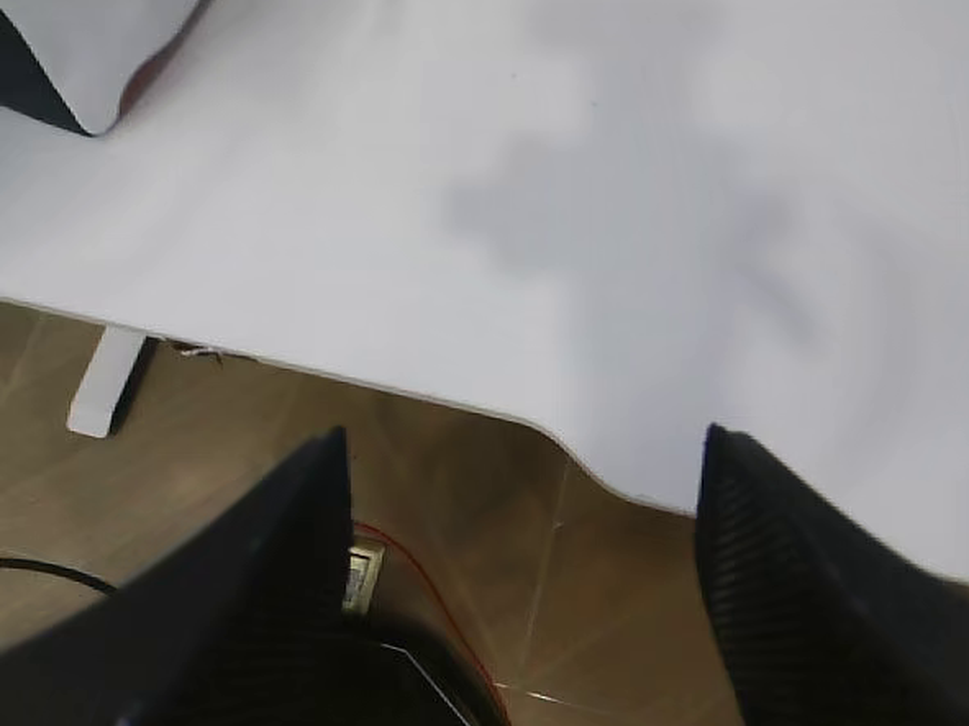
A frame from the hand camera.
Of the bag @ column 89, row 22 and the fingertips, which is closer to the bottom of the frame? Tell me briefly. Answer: The fingertips are closer to the bottom edge than the bag @ column 89, row 22.
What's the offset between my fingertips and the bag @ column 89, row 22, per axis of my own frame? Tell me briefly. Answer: It needs 202 mm left, 42 mm up and 323 mm forward.
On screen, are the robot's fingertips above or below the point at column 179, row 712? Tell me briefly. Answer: The robot's fingertips appear above the point at column 179, row 712 in the image.
